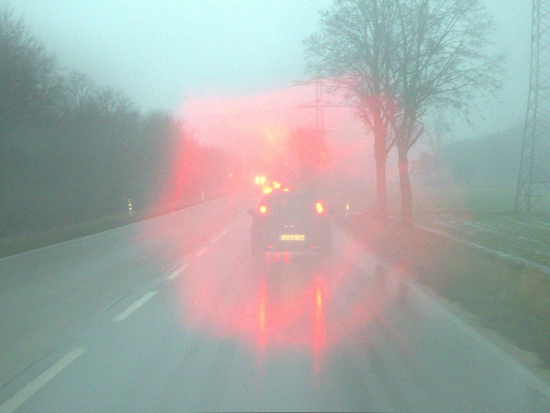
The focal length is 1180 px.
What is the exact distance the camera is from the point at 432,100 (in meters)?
43.9

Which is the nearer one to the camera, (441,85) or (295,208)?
(295,208)

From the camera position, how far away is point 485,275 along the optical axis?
17589 mm

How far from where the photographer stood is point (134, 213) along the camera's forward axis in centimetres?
5143

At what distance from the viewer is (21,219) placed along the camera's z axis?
45736mm

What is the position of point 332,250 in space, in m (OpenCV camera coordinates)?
(1.12, 0.85, 22.96)

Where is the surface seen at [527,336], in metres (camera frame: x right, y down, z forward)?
(2.61, 1.33, 12.14)

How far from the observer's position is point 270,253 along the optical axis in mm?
23014

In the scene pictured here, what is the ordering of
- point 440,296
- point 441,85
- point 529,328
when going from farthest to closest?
point 441,85
point 440,296
point 529,328

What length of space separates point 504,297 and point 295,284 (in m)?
7.20

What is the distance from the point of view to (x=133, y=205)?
5130cm

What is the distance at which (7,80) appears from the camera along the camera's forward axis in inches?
1789

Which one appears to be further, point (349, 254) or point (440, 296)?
point (349, 254)

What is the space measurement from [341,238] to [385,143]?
118 feet

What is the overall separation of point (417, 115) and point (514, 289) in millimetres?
27046

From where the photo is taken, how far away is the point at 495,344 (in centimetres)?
1149

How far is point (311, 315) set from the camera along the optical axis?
2294cm

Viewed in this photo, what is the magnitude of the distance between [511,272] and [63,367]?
9.08m

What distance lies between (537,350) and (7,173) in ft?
125

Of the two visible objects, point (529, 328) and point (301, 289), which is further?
point (301, 289)

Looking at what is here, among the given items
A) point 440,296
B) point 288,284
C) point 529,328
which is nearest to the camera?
point 529,328

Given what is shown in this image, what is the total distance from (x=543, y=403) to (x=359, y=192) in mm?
42300

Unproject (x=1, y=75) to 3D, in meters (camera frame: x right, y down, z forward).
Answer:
(-10.33, -4.91, 44.68)
